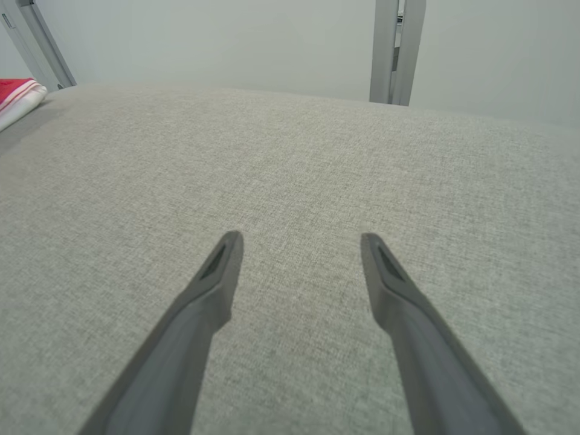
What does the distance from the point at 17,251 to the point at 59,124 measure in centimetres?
21.0

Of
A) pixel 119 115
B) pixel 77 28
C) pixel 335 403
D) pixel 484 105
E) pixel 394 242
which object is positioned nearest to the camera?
pixel 335 403

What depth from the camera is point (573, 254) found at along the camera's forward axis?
13.3 centimetres

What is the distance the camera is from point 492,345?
4.27 inches

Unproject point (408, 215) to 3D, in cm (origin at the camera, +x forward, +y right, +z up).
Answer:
(16.0, 6.4, 0.1)

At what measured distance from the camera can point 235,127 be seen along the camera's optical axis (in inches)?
10.35

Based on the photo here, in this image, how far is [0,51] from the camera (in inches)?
29.58

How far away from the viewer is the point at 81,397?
113mm

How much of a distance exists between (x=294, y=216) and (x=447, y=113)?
7.78 inches

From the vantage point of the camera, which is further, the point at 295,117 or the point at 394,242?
the point at 295,117

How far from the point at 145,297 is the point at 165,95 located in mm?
302

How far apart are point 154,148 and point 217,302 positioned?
0.209m

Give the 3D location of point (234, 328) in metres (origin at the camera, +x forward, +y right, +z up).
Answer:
(0.125, -0.023, -0.046)

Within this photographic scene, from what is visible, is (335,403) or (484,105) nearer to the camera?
(335,403)

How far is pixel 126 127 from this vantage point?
0.287 meters

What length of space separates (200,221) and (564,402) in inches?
6.82

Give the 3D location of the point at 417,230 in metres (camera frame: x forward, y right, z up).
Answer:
(0.152, 0.065, -0.007)

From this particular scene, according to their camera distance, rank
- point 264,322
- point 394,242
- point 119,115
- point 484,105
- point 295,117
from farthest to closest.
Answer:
1. point 484,105
2. point 119,115
3. point 295,117
4. point 394,242
5. point 264,322

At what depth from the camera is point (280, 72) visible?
0.631 metres

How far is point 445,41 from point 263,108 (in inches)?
14.65

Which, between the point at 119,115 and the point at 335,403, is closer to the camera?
the point at 335,403

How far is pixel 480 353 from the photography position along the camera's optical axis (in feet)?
0.350

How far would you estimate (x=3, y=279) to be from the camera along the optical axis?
0.531 ft
